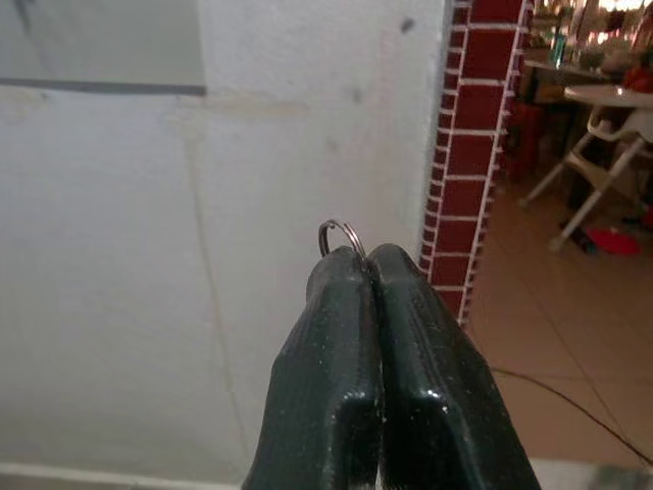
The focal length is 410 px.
Prompt: please estimate depth for the point at [494, 121]
(Unit: mm) Just the number.
Response: 442

Prompt: please estimate depth for the point at [482, 52]
(Unit: mm) Just the number.
Response: 413

Prompt: please estimate depth for the point at [358, 44]
(Unit: mm) Just the number.
Response: 456

Prompt: please estimate depth for the point at [457, 288]
(Unit: mm) Just the number.
Response: 534

Prompt: please estimate depth for the point at [227, 84]
(Unit: mm) Just the number.
Response: 486

Prompt: please estimate depth for the point at [151, 123]
(Unit: mm) Just the number.
Response: 516

Prompt: depth of the point at [138, 130]
(Unit: mm) Just the number.
Response: 522

Prompt: Please compute the straight-line distance between the point at [494, 121] and the point at [482, 52]. (Unit: mm) Just the number.
Response: 72

